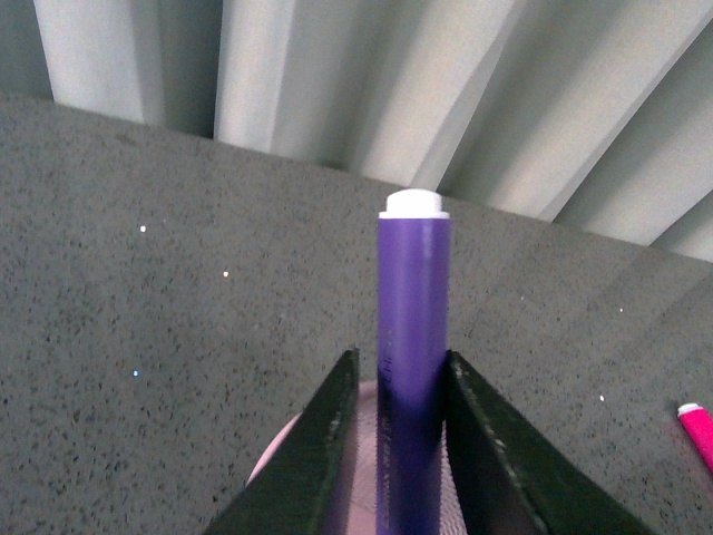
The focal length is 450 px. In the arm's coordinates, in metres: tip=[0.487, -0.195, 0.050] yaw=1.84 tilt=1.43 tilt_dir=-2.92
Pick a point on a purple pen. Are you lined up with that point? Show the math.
Purple pen: pixel (414, 229)
Going straight down, the gripper lands at: (395, 367)
Gap right in the picture: about -0.007 m (as if seen from straight overhead; perspective puts the point's pixel right of the landing spot)
Gap up in the picture: about 0.007 m
Picture right, in the arm's axes = (cos(yaw), sin(yaw)) = (cos(1.84), sin(1.84)) = (-0.266, 0.964)
Picture up, in the arm's axes = (-sin(yaw), cos(yaw)) = (-0.964, -0.266)
Move = gap right * picture right + gap up * picture up = -0.007 * (-0.266, 0.964) + 0.007 * (-0.964, -0.266) = (-0.005, -0.009) m
New position = tip + move = (0.487, -0.195) + (-0.005, -0.009) = (0.482, -0.204) m
Distance to move = sqrt((-0.005)^2 + (-0.009)^2) = 0.010 m
Lined up (within 0.02 m)? 0.010 < 0.02, so yes
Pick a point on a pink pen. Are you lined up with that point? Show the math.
Pink pen: pixel (694, 417)
Going straight down, the gripper lands at: (395, 367)
Gap right in the picture: about 0.259 m
Gap up in the picture: about 0.103 m (as if seen from straight overhead; perspective puts the point's pixel below the landing spot)
Picture right, in the arm's axes = (cos(yaw), sin(yaw)) = (cos(1.84), sin(1.84)) = (-0.266, 0.964)
Picture up, in the arm's axes = (-sin(yaw), cos(yaw)) = (-0.964, -0.266)
Move = gap right * picture right + gap up * picture up = 0.259 * (-0.266, 0.964) + 0.103 * (-0.964, -0.266) = (-0.168, 0.222) m
New position = tip + move = (0.487, -0.195) + (-0.168, 0.222) = (0.319, 0.027) m
Distance to move = sqrt((-0.168)^2 + 0.222^2) = 0.278 m
Lined up (within 0.02 m)? 0.278 >= 0.02, so no
